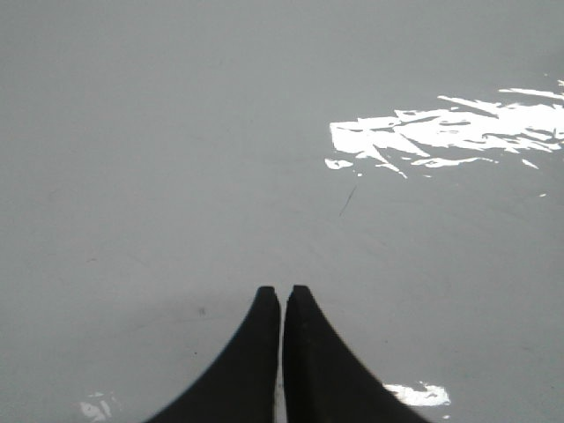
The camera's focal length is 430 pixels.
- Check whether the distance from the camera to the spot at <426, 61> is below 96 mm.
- no
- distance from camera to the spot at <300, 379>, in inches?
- It's about 3.1 in away.
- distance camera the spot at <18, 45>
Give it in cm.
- That's 25.3 cm.
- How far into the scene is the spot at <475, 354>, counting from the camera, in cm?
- I'd say 17.5 cm.
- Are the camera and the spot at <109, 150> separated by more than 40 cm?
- no
